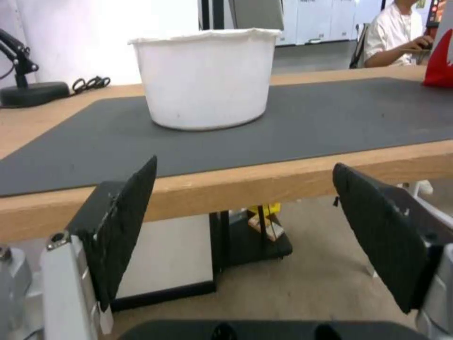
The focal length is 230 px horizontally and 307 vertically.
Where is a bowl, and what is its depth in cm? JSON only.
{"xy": [207, 78], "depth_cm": 29.2}
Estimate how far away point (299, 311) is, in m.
1.03
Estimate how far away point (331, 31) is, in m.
2.75
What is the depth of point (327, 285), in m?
1.12
